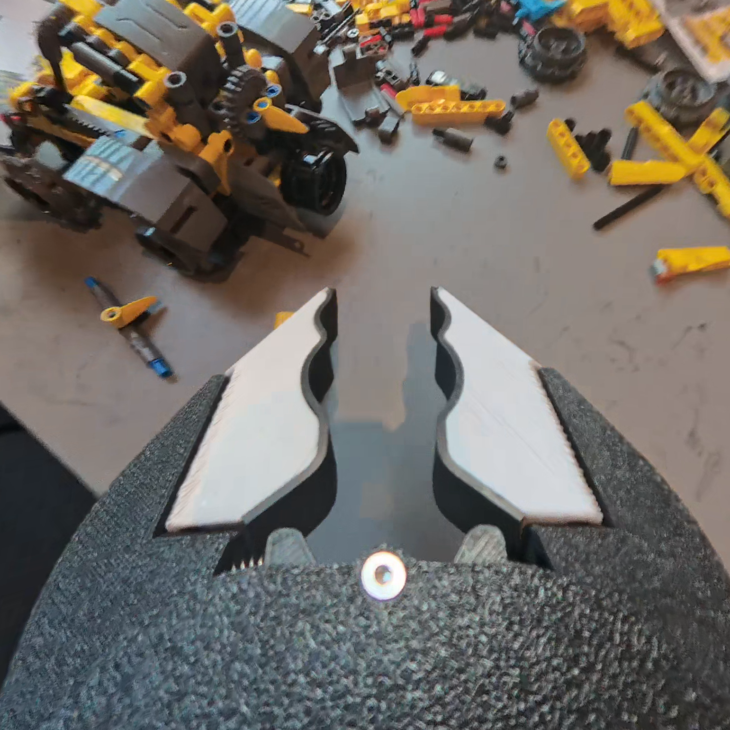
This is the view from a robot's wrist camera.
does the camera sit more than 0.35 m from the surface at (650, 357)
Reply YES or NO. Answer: NO.
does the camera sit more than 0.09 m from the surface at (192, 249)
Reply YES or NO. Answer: YES.
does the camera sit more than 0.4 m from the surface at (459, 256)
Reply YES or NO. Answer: NO.
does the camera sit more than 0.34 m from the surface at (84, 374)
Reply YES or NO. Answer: NO.
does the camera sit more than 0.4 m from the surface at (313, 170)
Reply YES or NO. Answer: NO.
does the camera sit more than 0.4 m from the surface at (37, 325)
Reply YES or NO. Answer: NO.
